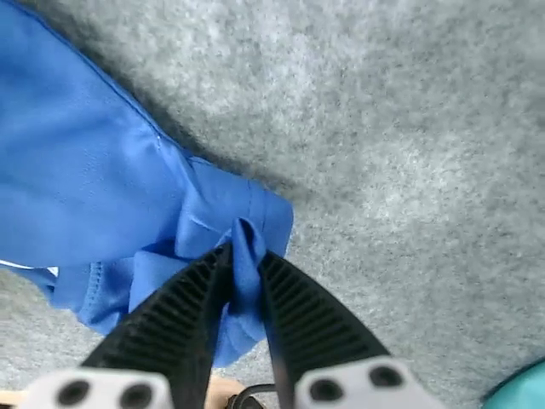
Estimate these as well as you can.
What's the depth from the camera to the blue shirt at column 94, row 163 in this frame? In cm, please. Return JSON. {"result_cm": 14.7}
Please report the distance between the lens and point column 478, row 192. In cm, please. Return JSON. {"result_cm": 15.2}
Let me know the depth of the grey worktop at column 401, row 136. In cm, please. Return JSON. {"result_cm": 14.2}
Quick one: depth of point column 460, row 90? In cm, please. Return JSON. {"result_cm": 13.1}
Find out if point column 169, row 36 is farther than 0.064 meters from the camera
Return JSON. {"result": true}
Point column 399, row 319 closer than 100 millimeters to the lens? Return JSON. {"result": false}
